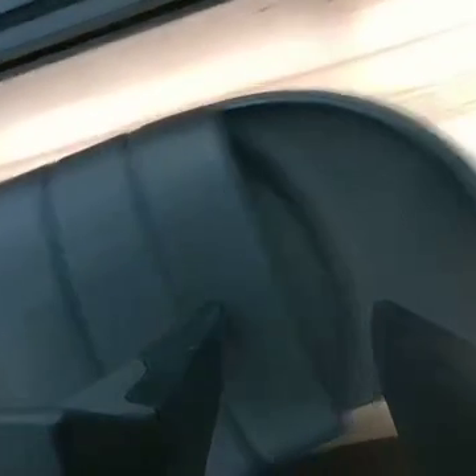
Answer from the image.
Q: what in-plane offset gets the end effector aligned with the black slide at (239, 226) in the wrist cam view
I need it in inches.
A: Correction is 0.7 inches to the left and 0.7 inches up.
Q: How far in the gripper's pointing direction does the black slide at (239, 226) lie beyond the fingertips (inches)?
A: Roughly 0.7 inches ahead of the tips.
